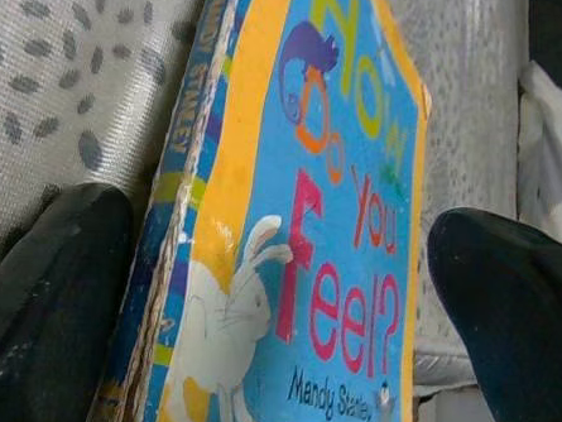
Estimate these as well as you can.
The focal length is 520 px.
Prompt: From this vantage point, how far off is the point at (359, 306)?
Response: about 168 millimeters

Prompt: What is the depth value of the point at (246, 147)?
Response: about 109 millimeters

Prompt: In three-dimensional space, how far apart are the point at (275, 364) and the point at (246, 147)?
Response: about 50 millimeters

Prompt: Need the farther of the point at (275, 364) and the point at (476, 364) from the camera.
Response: the point at (275, 364)

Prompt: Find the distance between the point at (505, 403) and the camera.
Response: about 83 millimeters

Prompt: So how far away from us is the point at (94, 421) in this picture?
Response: about 79 millimeters

